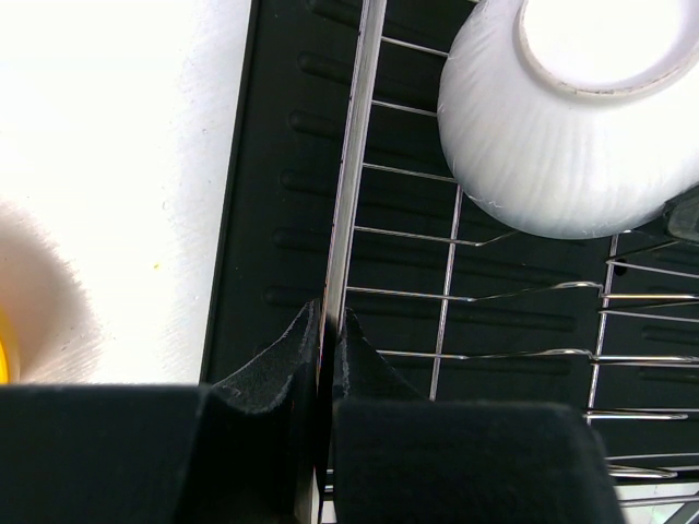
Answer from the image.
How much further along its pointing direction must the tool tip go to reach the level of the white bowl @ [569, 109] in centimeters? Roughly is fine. I'd say 4 cm.
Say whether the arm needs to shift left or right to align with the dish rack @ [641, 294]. For the dish rack @ [641, 294], it's right.
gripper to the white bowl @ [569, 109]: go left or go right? Hmm, right.
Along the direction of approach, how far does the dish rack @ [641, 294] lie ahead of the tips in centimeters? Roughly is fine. It's 7 cm.
